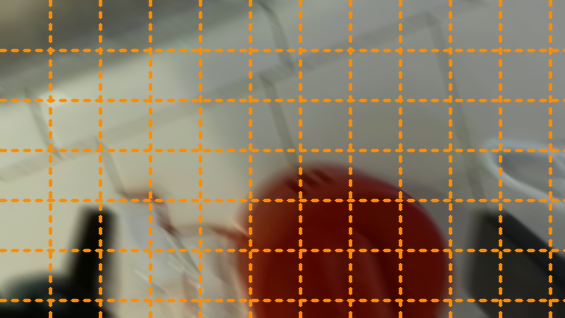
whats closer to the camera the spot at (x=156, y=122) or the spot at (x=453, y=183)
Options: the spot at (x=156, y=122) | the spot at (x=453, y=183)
the spot at (x=156, y=122)
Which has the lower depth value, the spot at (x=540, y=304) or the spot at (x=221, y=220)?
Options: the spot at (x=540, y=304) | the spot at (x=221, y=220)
the spot at (x=540, y=304)
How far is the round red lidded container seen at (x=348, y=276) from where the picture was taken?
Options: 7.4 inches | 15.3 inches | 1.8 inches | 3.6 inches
15.3 inches
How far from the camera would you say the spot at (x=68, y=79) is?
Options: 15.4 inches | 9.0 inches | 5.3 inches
15.4 inches
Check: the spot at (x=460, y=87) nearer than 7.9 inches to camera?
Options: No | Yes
No
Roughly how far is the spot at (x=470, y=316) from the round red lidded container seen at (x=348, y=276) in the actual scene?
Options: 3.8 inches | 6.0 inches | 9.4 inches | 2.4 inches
6.0 inches
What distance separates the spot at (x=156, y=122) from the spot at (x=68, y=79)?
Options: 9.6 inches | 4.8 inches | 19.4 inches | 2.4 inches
2.4 inches
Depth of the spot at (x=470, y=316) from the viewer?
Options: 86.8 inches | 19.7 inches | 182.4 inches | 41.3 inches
19.7 inches
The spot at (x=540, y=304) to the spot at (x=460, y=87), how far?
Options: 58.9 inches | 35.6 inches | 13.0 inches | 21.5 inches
13.0 inches
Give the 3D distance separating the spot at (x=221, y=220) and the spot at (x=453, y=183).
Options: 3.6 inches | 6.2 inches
6.2 inches
